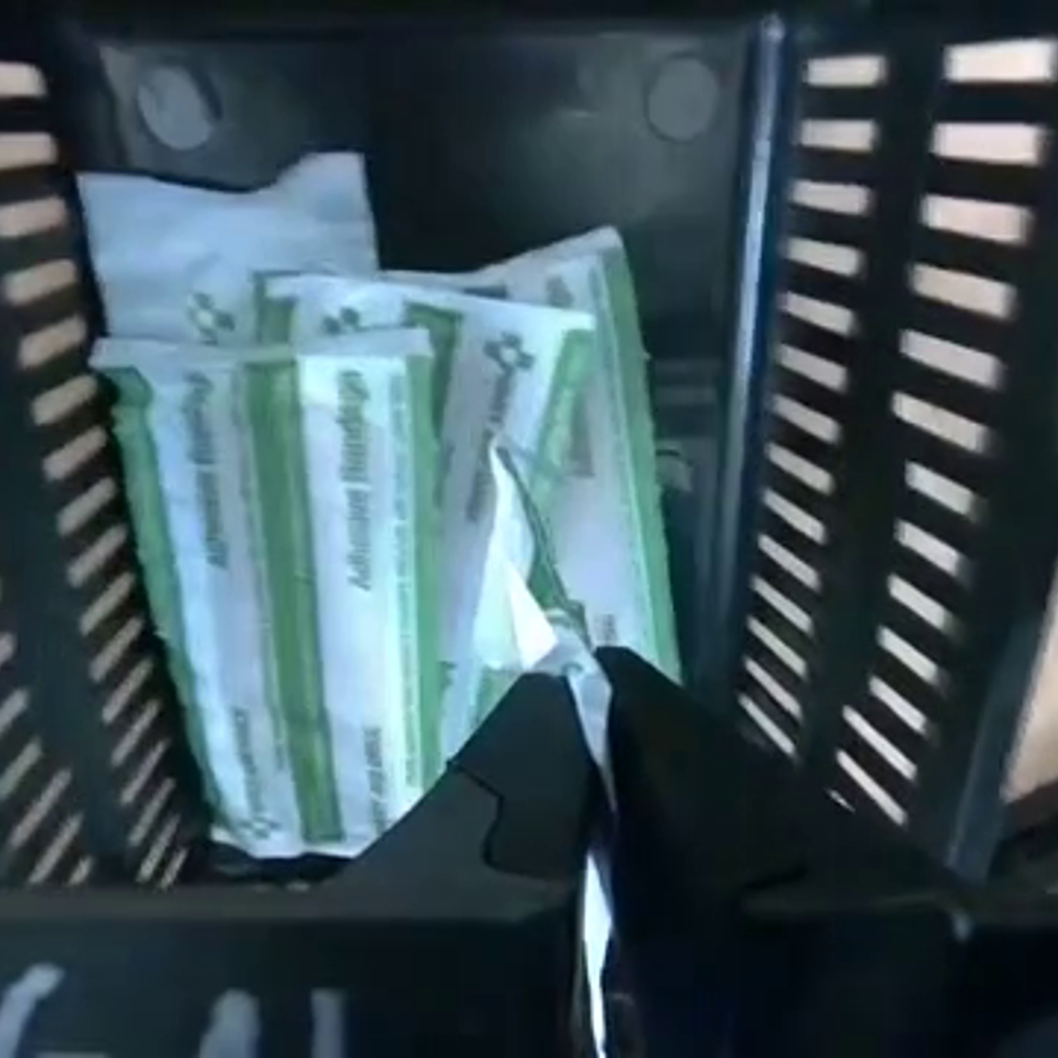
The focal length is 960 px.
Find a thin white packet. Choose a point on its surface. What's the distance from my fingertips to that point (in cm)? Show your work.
Where the fingertips would meet: at (600, 704), depth: about 11.0 cm
Thin white packet: at (183, 239), depth: about 11.7 cm
Ahead = object depth - fingertip depth = 11.7 - 11.0 = 0.7 cm
Right of the fingertips: about -5.1 cm
Down from the fingertips: about -5.6 cm
Straight-line distance = sqrt(ahead^2 + right^2 + down^2) = sqrt(0.7^2 + (-5.1)^2 + (-5.6)^2) = 7.6 cm
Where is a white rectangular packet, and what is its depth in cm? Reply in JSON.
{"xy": [274, 436], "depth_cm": 12.2}
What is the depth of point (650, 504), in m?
0.143
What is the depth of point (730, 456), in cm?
14.1
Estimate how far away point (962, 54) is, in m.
0.098
